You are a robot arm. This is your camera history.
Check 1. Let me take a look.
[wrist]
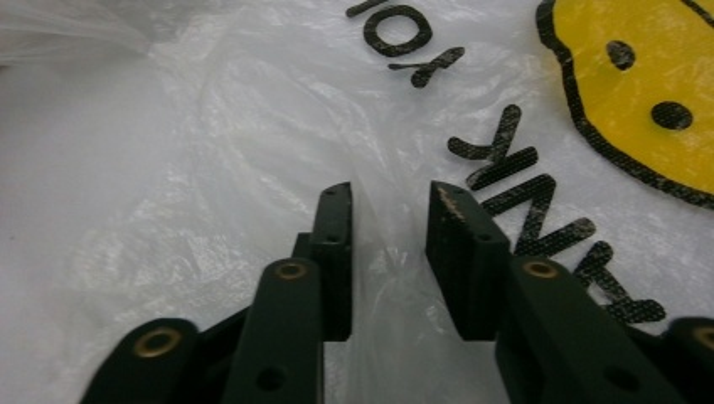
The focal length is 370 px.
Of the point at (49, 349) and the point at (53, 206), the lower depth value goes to the point at (49, 349).
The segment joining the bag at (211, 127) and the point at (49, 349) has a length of 93 mm.
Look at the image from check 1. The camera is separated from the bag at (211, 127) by 153 mm.
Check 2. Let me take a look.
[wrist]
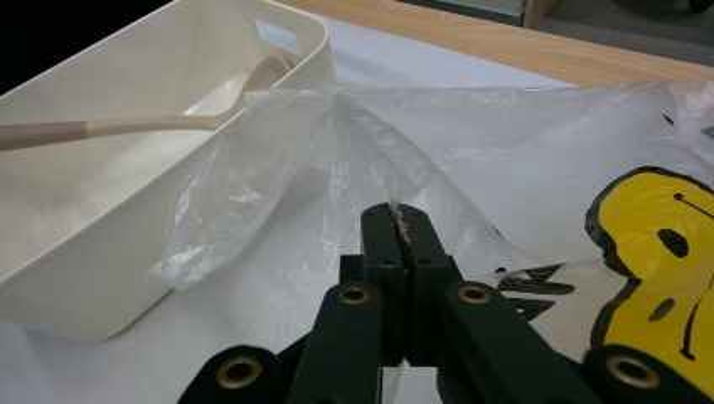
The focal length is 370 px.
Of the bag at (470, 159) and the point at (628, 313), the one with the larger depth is the bag at (470, 159).
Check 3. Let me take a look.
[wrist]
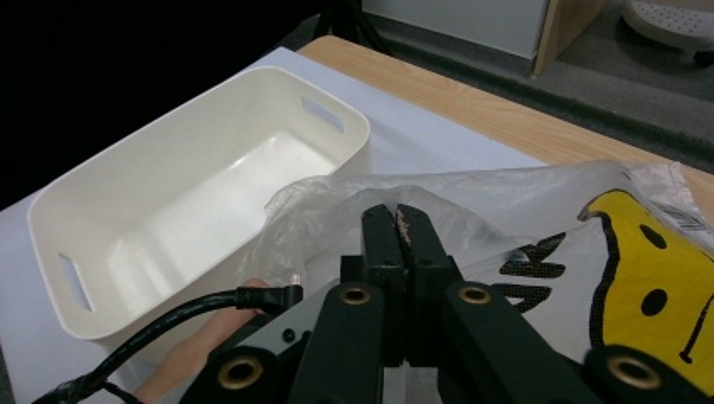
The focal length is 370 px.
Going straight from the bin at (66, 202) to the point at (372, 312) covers 399 mm.
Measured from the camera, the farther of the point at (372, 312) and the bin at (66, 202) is the bin at (66, 202).
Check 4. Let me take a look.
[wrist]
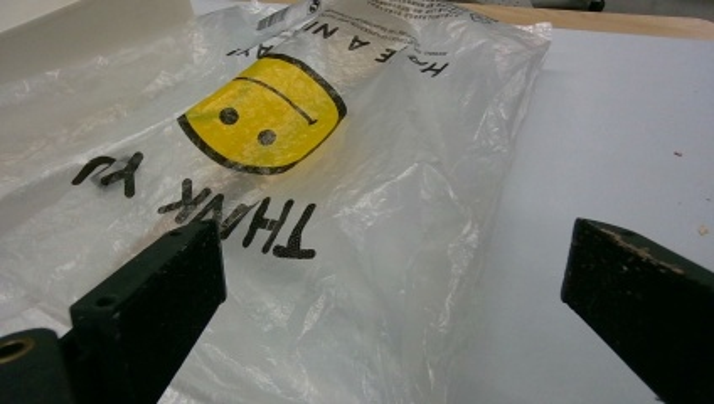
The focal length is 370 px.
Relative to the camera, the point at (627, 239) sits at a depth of 75 mm.
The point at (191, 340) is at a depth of 77 mm.
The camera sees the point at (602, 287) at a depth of 79 mm.
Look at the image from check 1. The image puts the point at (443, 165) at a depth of 127 mm.
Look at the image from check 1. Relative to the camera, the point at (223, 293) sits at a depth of 108 mm.
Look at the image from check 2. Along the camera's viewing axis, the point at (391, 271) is 76 mm out.
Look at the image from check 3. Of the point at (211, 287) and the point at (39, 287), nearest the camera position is the point at (211, 287).
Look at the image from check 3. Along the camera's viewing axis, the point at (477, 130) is 453 mm out.
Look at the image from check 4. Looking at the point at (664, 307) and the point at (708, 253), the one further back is the point at (708, 253).
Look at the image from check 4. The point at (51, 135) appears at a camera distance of 269 mm.
